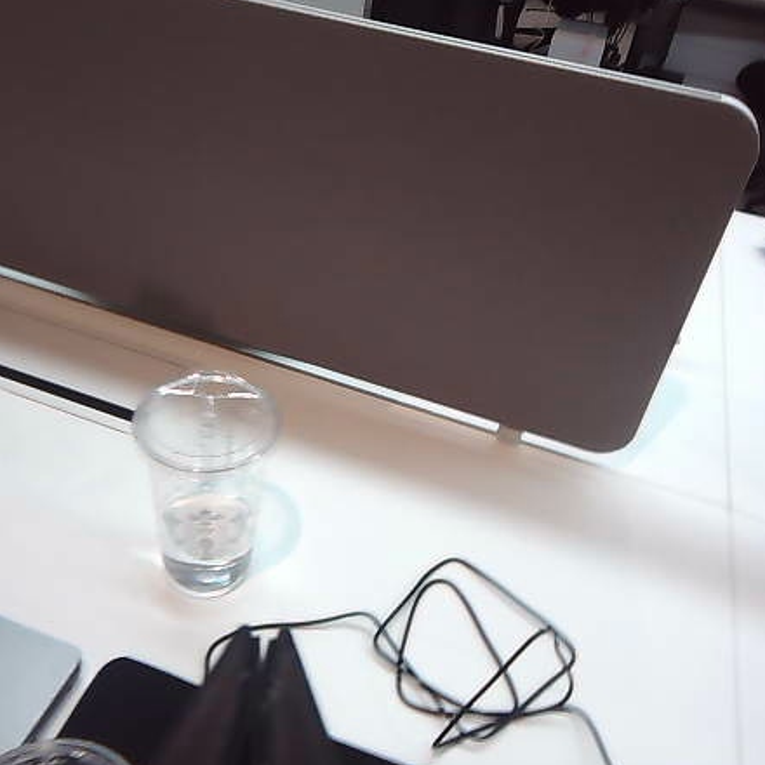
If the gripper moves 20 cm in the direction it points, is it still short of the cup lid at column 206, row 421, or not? Yep
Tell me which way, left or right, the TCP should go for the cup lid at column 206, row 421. Left
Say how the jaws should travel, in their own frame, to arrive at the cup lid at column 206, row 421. Left 8.7 cm, down 22.3 cm and forward 34.9 cm
